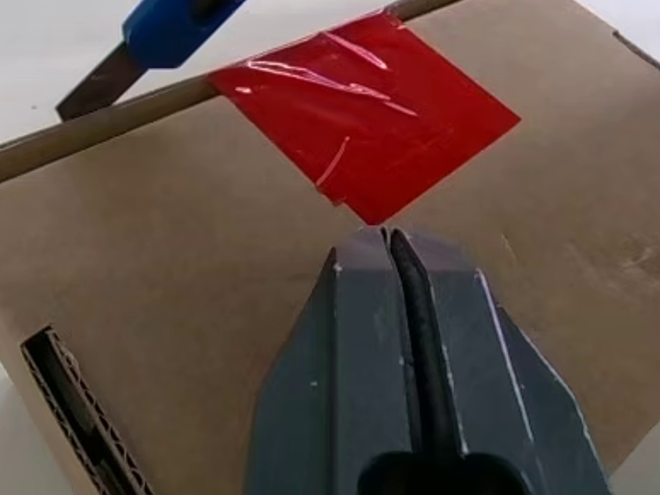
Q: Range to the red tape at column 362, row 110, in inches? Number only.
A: 5.3
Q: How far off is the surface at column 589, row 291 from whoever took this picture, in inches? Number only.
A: 4.6
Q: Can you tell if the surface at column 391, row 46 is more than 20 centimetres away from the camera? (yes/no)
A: No.
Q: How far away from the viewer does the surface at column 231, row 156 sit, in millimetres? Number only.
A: 120
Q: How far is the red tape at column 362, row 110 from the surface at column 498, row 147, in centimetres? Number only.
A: 2.9
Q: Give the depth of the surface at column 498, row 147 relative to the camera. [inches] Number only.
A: 5.3
